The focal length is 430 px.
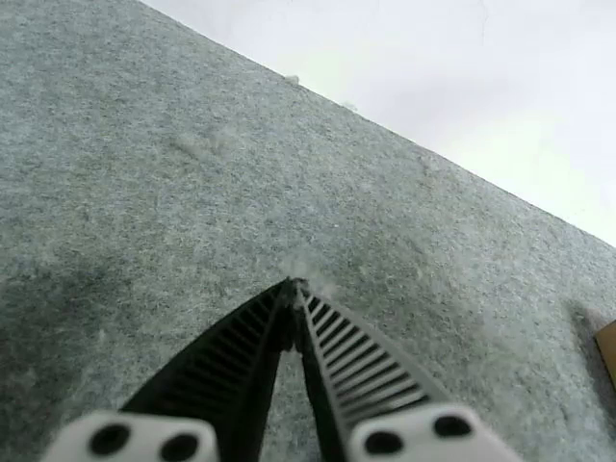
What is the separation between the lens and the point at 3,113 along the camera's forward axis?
249 mm

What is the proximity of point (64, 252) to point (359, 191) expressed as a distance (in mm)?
220

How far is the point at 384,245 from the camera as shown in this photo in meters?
0.321

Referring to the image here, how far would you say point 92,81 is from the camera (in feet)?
0.988

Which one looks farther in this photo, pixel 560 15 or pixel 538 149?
pixel 538 149

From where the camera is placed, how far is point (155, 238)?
0.237 m

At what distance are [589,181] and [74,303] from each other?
1.591ft

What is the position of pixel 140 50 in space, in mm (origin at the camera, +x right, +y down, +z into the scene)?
(-134, -145, 350)

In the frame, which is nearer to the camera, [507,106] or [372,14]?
[372,14]

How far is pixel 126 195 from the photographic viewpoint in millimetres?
248

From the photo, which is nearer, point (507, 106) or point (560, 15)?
point (560, 15)

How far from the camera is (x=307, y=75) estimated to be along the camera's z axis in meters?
0.427

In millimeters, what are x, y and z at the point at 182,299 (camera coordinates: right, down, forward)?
(-63, 35, 220)

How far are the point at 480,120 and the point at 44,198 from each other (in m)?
0.382

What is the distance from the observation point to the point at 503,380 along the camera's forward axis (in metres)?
0.283

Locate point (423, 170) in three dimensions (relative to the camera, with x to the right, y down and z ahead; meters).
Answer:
(0.114, -0.059, 0.426)

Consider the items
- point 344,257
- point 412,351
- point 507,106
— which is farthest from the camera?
point 507,106

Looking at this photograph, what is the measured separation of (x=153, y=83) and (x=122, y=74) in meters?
0.022

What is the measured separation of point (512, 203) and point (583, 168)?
76mm

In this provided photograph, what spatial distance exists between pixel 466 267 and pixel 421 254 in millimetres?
45

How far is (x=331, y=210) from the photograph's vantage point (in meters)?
0.322

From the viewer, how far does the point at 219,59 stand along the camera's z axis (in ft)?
1.301

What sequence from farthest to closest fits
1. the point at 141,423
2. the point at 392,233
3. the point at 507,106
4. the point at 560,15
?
the point at 507,106, the point at 560,15, the point at 392,233, the point at 141,423
